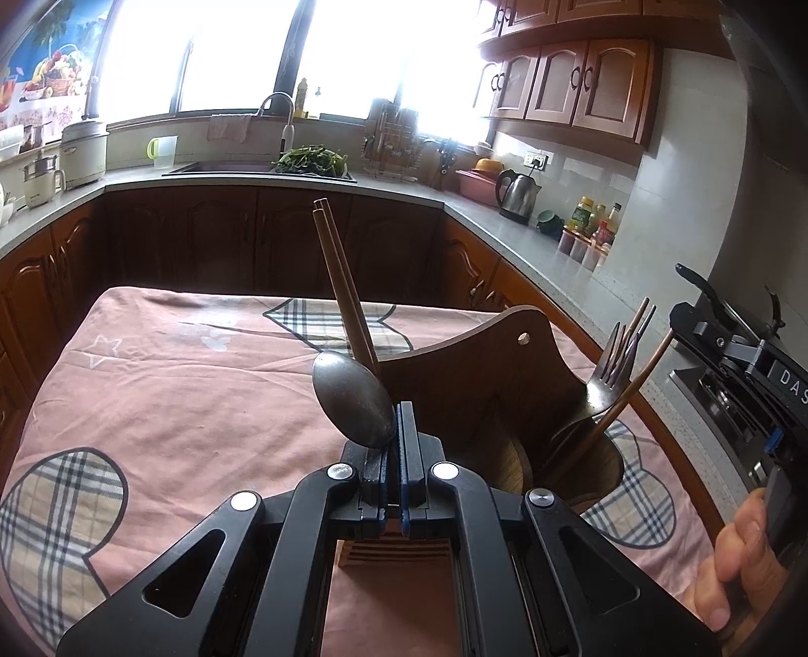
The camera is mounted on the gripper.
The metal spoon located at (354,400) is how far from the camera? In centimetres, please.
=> roughly 9 cm
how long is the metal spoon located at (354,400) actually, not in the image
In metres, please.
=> roughly 0.04 m
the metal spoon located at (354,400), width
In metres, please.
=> roughly 0.02 m
